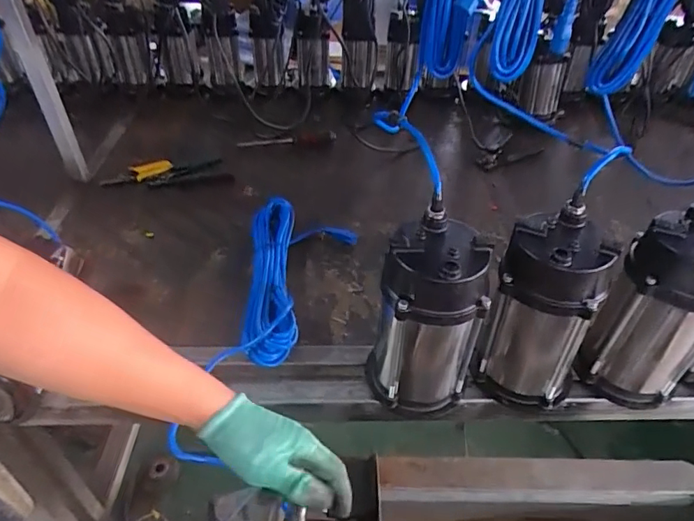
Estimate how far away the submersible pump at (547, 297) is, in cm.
63.1
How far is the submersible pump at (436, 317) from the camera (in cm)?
63.2
